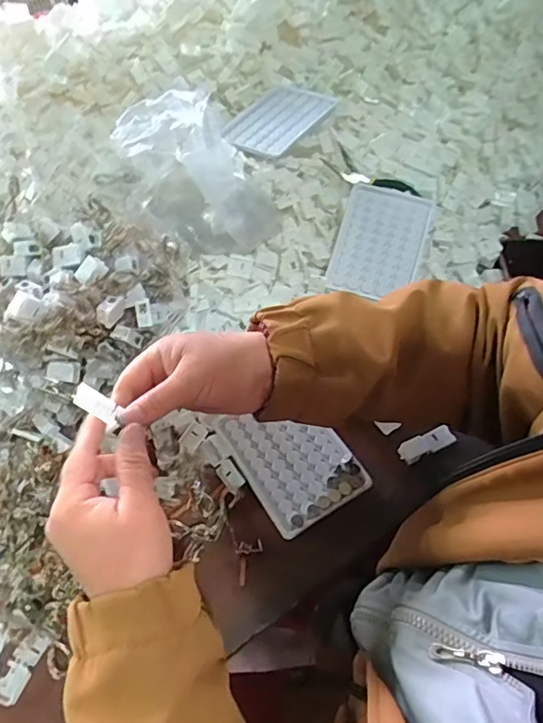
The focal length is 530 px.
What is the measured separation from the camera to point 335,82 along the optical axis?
72.1 cm

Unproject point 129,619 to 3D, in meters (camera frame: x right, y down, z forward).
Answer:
(-0.077, 0.141, 0.288)

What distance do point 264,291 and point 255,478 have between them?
0.21 metres

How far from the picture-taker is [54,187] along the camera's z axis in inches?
23.98

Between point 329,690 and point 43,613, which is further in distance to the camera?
point 329,690

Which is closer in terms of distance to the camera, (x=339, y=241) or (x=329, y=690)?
(x=329, y=690)

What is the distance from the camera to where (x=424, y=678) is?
0.976 feet

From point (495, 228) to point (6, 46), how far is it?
0.64m

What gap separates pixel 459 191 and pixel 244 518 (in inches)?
19.58

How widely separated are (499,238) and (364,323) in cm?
38.9

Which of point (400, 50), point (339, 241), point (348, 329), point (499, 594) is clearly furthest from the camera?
point (400, 50)

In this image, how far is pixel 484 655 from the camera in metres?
0.29

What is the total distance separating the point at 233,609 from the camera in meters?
0.43

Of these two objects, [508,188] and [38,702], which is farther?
[508,188]

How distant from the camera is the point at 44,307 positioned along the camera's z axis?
1.460 feet

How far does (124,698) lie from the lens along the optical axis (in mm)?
276

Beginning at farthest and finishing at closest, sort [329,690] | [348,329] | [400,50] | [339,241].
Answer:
1. [400,50]
2. [339,241]
3. [329,690]
4. [348,329]

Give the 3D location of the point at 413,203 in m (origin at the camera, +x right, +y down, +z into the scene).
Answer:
(0.167, -0.186, 0.620)

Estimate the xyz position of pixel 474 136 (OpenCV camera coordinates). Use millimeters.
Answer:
(283, -313, 733)

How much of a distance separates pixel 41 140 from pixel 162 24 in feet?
0.76

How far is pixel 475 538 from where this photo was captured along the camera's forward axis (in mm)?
324

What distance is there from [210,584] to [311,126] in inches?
20.62

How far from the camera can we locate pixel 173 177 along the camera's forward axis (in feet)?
1.90
